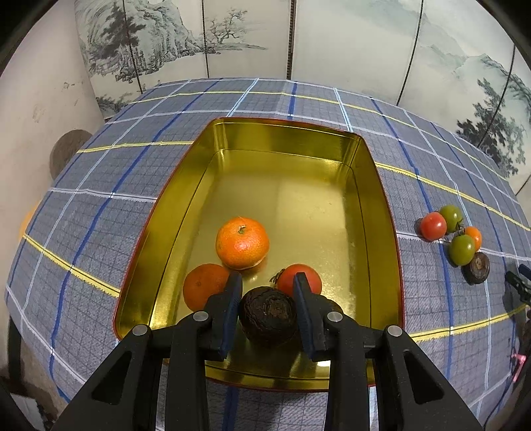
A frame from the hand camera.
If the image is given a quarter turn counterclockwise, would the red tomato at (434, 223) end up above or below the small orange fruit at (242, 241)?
above
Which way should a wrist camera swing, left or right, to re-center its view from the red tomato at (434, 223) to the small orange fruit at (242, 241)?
left
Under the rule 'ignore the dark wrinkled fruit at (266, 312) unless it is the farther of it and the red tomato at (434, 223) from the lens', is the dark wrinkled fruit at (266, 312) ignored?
yes
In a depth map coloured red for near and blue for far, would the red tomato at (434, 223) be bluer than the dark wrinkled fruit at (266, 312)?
yes
